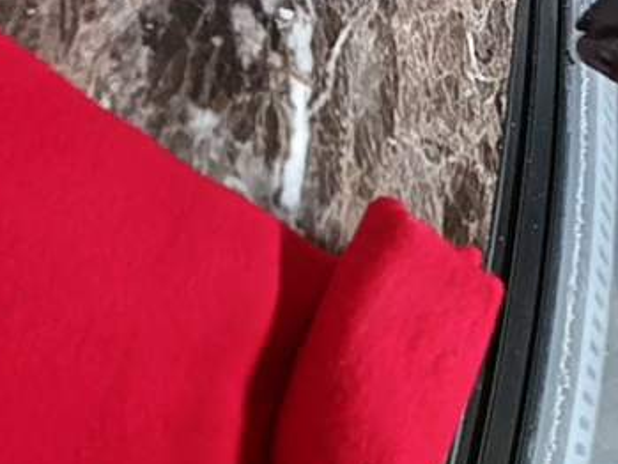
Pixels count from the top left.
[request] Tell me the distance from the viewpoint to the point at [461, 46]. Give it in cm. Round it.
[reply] 16 cm
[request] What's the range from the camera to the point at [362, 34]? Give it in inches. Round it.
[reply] 5 in
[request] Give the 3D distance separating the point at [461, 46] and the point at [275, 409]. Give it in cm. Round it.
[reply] 12 cm
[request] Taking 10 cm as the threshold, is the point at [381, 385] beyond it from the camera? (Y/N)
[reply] N
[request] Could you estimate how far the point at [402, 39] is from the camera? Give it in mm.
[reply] 139 mm
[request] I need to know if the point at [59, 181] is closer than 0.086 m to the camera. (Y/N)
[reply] Y
